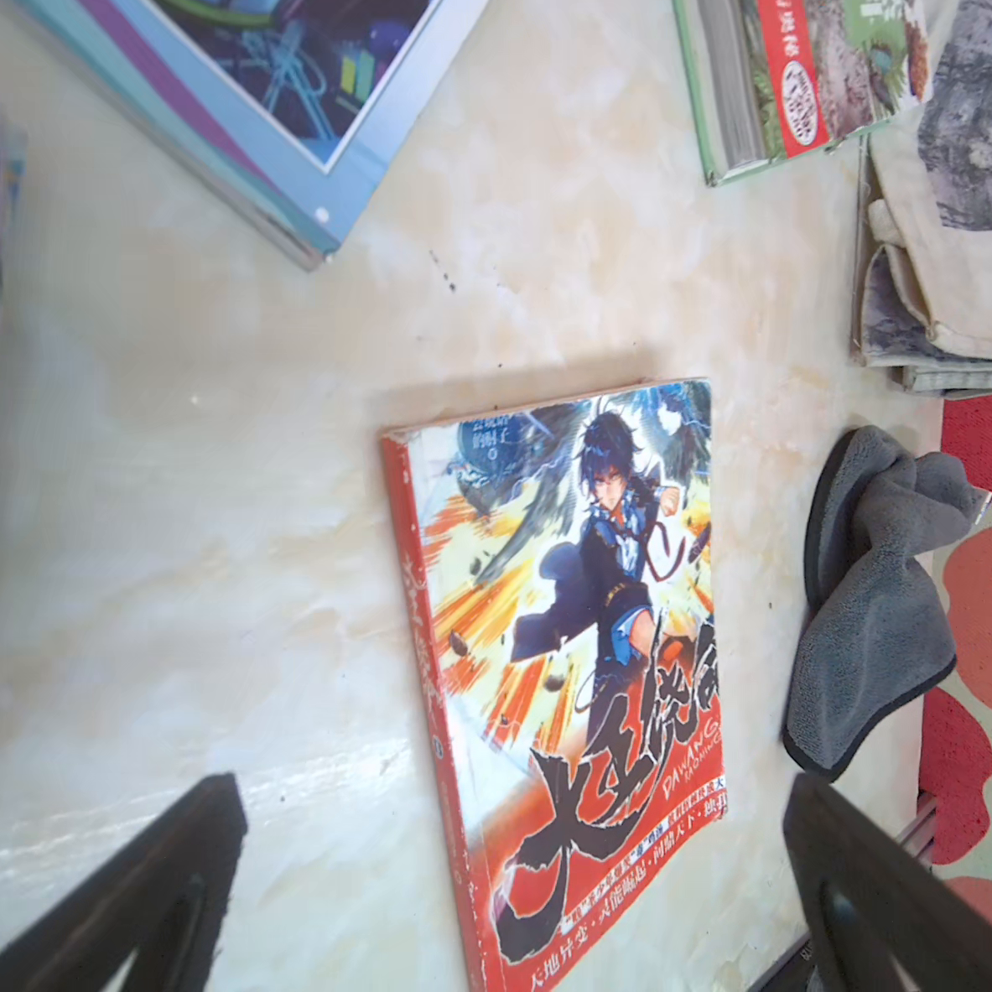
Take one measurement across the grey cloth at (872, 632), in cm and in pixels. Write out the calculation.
True size ≈ 20.7 cm
Opposite edges: (844, 770), (910, 455)
Apparent size = √((910 - 844)² + (770 - 455)²) = 322 px
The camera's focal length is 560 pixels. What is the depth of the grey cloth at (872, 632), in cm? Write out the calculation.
Distance from the camera = focal length × true size / apparent size = 560 × 20.7 / 322 = 36.0 cm
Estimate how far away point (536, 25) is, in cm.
20.9
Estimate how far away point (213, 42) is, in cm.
13.7
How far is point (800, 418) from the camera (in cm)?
36.1
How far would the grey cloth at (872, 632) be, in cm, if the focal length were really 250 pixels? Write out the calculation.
Distance from the camera = focal length × true size / apparent size = 250 × 20.7 / 322 = 16.1 cm
